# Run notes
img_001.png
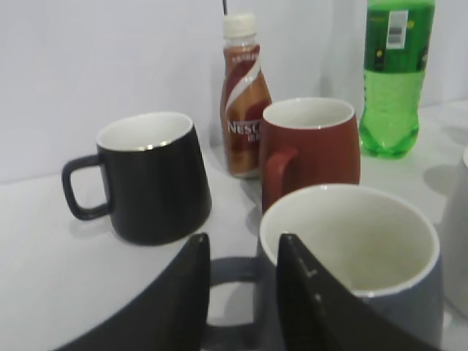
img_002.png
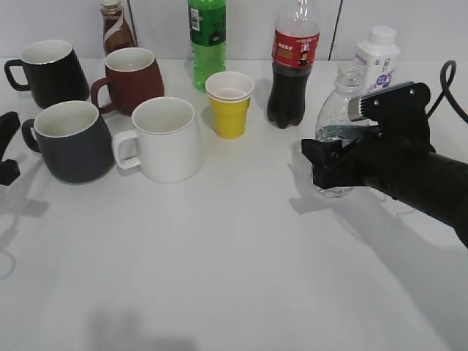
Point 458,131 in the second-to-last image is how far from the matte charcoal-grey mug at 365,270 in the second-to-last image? 34 centimeters
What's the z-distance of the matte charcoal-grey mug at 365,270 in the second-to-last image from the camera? 20 centimeters
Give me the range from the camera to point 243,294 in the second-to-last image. 24 centimeters
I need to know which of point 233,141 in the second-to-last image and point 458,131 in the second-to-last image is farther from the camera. point 458,131 in the second-to-last image
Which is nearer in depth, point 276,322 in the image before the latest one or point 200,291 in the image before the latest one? point 200,291 in the image before the latest one
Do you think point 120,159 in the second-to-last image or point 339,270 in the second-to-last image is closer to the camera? point 339,270 in the second-to-last image
